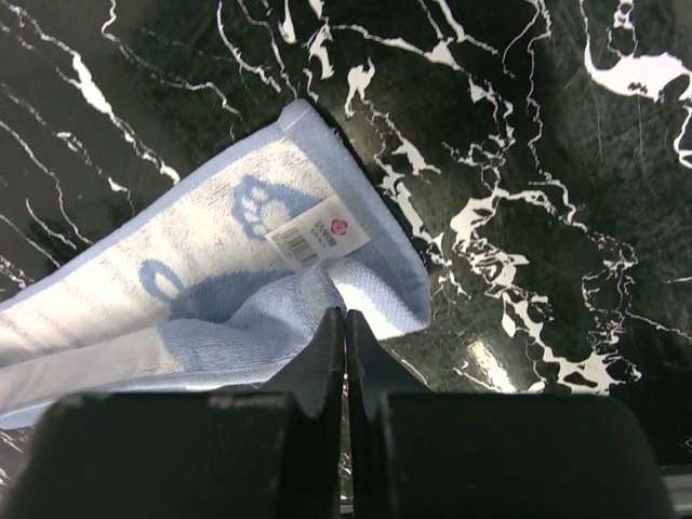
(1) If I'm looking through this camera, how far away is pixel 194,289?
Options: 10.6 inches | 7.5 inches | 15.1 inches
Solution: 10.6 inches
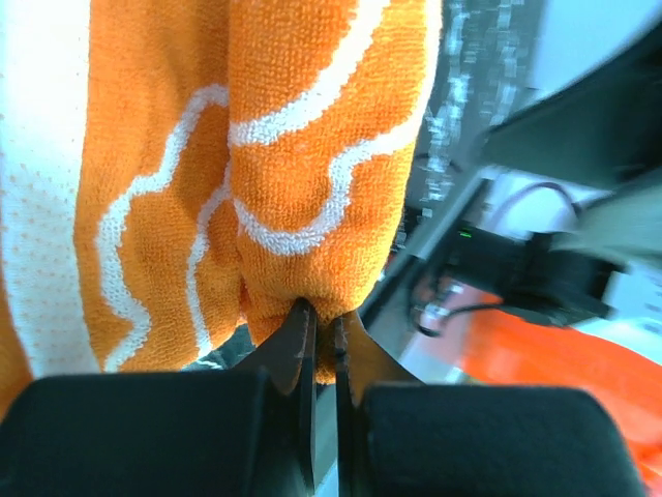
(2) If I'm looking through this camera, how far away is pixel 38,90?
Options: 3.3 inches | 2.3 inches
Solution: 3.3 inches
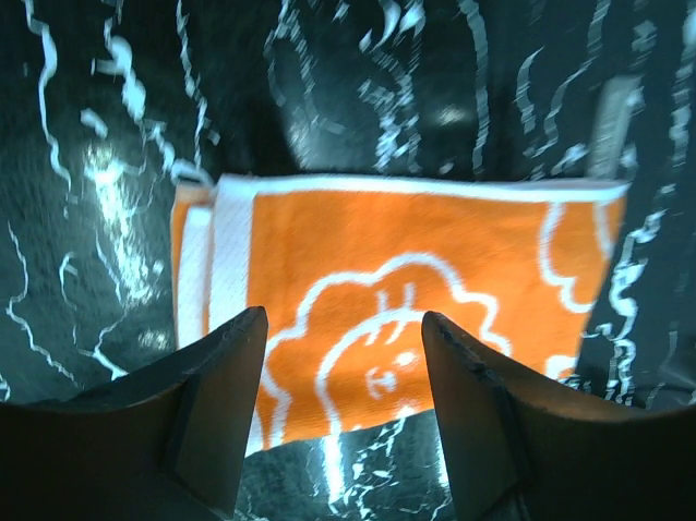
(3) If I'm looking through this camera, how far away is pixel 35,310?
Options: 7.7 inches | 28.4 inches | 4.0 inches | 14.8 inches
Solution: 7.7 inches
